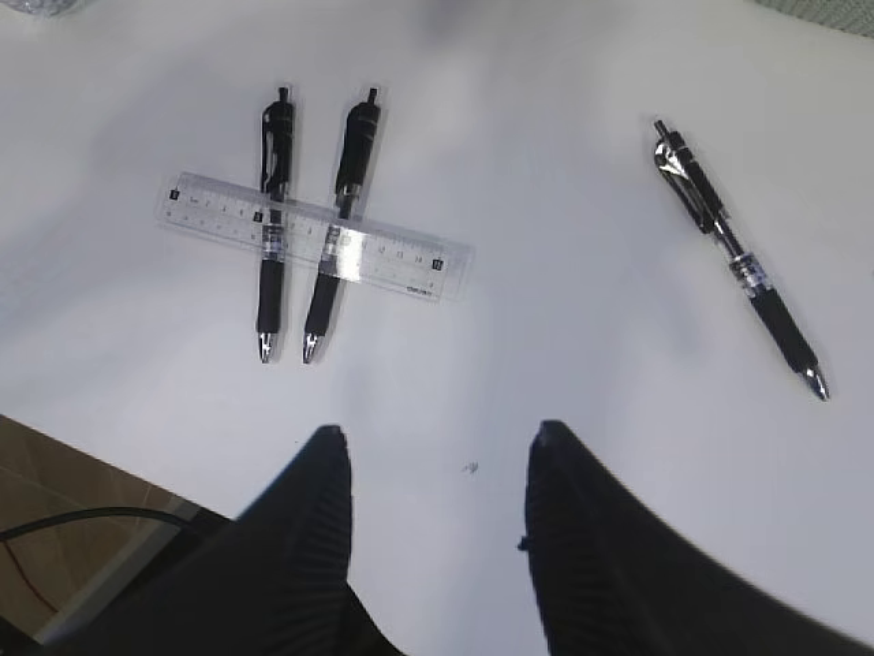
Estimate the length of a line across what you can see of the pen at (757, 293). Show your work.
Real size ~ 14.0 cm
Edge pixels: (660, 136), (824, 400)
Size in pixels = sqrt((824 - 660)**2 + (400 - 136)**2) = 311 px
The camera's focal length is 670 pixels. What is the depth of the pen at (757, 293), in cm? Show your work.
Distance from the camera = focal length * real size / size in pixels = 670 * 14.0 / 311 = 30.2 cm
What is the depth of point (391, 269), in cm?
34.5
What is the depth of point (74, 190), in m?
0.39
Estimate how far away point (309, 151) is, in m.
0.36
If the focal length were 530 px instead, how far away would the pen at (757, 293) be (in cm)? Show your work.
Distance from the camera = focal length * real size / size in pixels = 530 * 14.0 / 311 = 23.9 cm
